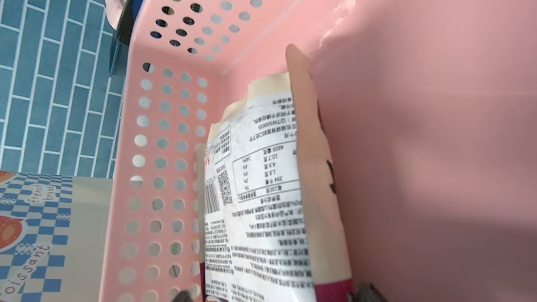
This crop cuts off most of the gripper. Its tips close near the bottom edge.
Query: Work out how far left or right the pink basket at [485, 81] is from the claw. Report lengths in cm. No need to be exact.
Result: right: 7 centimeters
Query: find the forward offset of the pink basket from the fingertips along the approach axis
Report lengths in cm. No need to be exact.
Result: 3 centimeters
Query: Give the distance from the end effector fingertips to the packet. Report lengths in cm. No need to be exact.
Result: 1 centimeter
